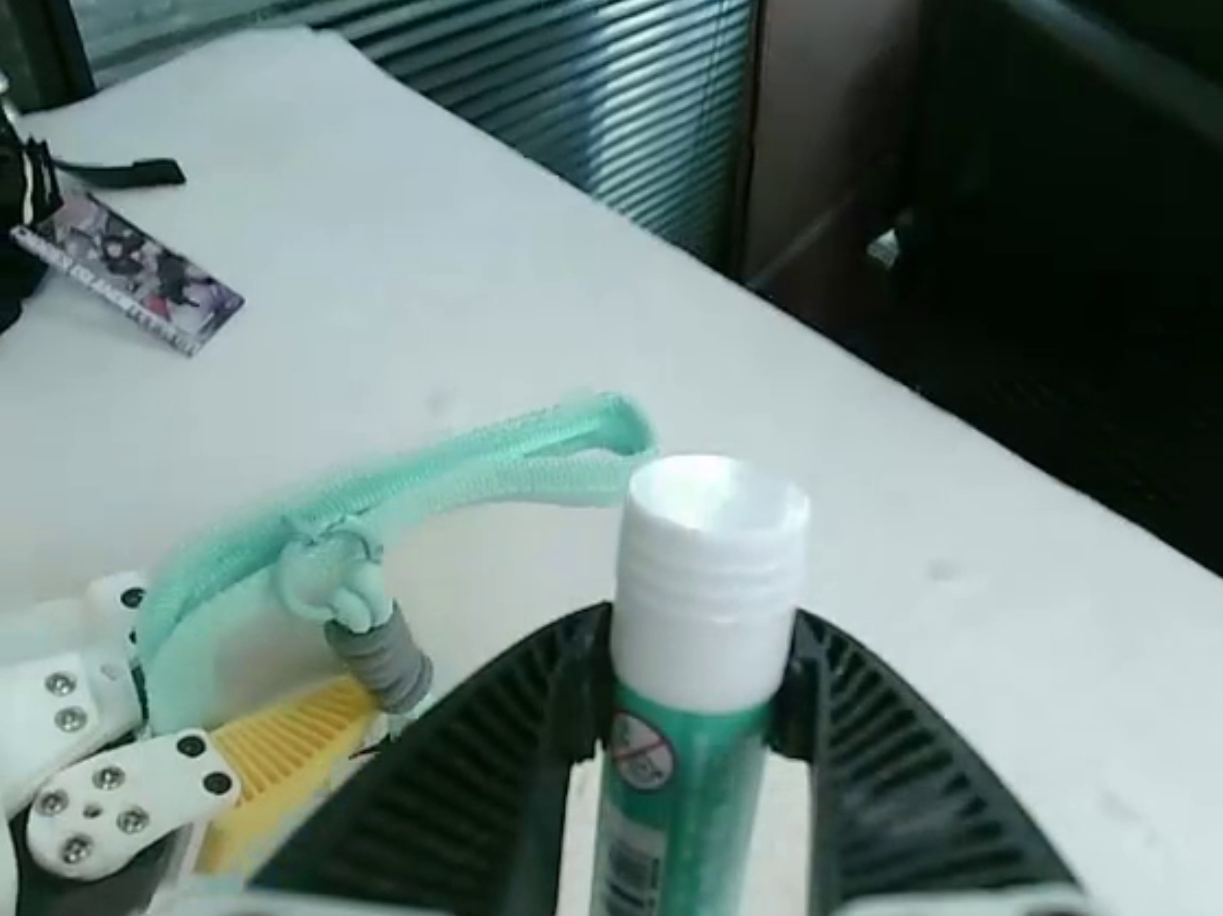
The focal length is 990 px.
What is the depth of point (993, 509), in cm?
54.0
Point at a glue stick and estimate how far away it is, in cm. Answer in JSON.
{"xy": [711, 559], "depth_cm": 11.6}
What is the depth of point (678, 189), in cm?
123.2
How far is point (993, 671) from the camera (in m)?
0.47
